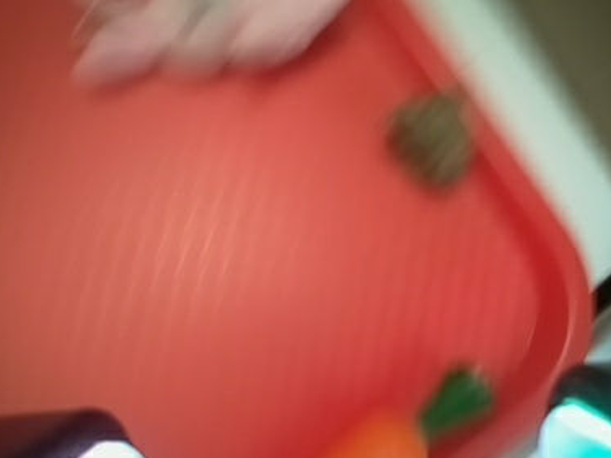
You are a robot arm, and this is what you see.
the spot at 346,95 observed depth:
23.1 cm
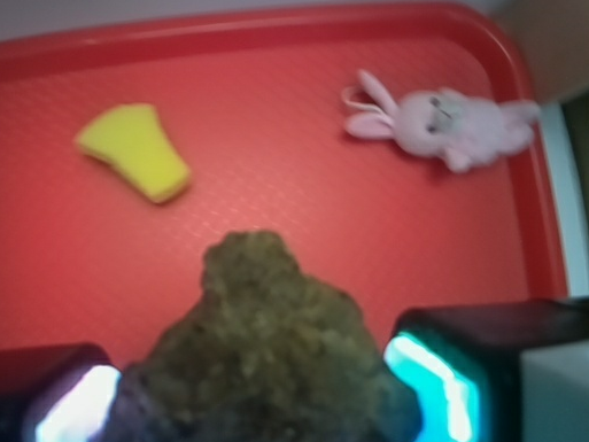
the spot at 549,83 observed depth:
23.5 cm
